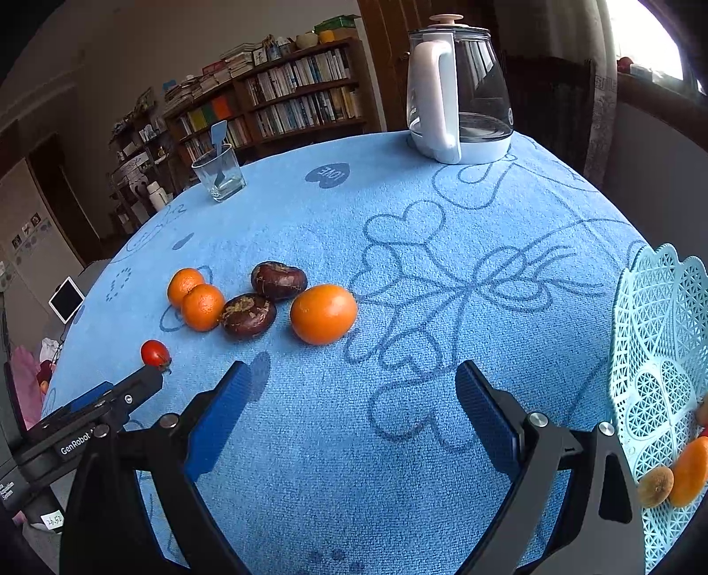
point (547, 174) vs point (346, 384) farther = point (547, 174)
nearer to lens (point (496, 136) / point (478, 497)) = point (478, 497)
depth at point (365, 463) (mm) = 118
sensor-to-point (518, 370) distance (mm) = 129
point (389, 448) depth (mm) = 121
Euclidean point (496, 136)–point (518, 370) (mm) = 293
